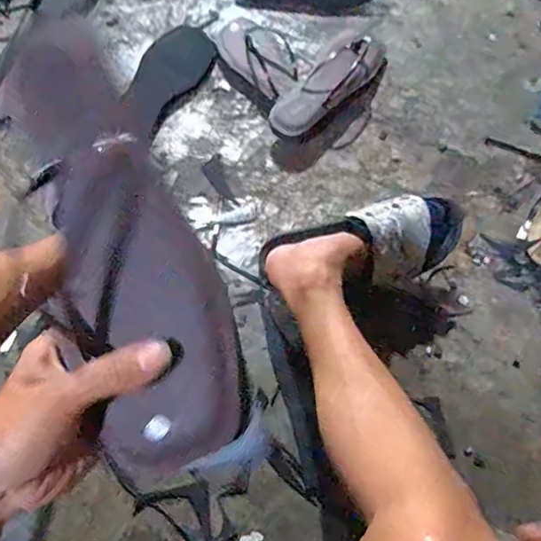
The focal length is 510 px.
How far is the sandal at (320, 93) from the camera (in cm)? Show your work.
Endpoints: (374, 39), (278, 138)
Actual span ≈ 21.9 cm
Span in pixels = √((374 − 278)² + (138 − 39)²) = 138 px
Depth = focal length × actual span / span in pixels = 510 × 21.9 / 138 = 80.9 cm
